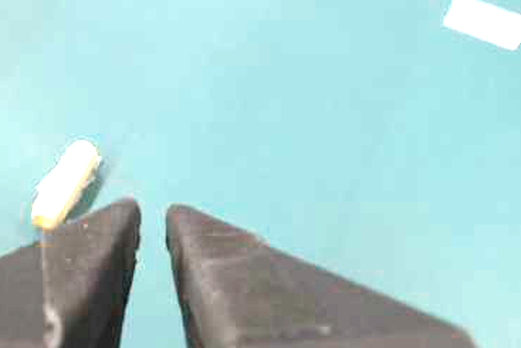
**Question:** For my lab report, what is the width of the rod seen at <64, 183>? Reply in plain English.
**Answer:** 13 millimeters or so.

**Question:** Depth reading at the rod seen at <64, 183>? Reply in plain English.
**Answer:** Maybe 234 millimeters.

